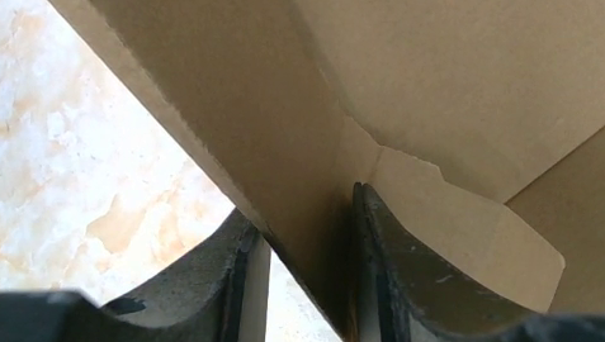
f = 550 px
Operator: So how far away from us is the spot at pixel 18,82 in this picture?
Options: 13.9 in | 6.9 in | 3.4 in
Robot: 13.9 in
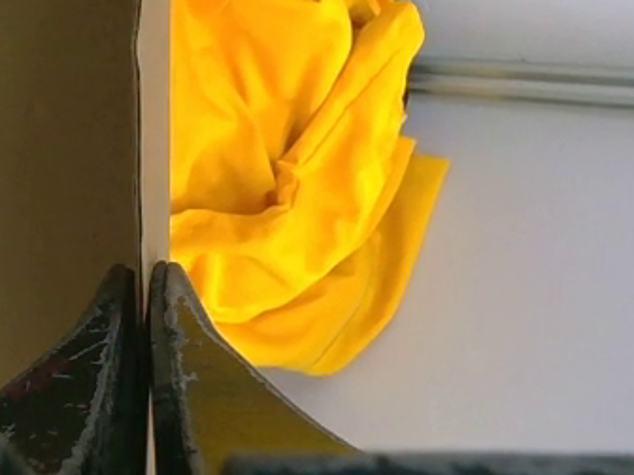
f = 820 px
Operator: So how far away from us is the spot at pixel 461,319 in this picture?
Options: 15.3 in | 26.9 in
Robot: 26.9 in
